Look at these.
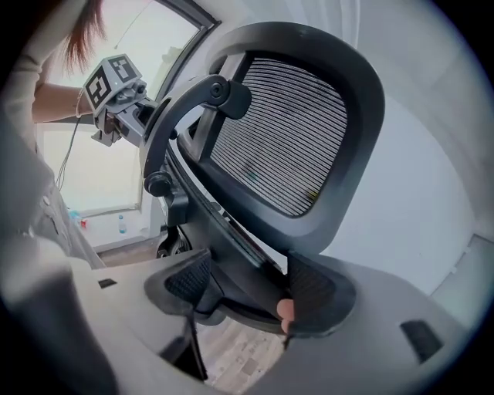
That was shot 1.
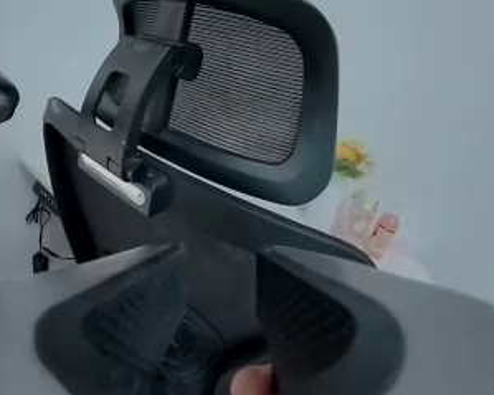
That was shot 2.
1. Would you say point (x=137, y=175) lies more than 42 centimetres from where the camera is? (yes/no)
no
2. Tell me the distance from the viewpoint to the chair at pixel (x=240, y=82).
That's 20.0 centimetres.
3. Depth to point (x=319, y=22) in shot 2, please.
Roughly 15.8 centimetres from the viewpoint.
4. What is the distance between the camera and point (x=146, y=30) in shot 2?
Its depth is about 18.6 centimetres.
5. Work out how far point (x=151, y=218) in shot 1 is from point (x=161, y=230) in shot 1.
It comes to 23.3 centimetres.
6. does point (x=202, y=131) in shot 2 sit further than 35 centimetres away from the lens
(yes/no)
no
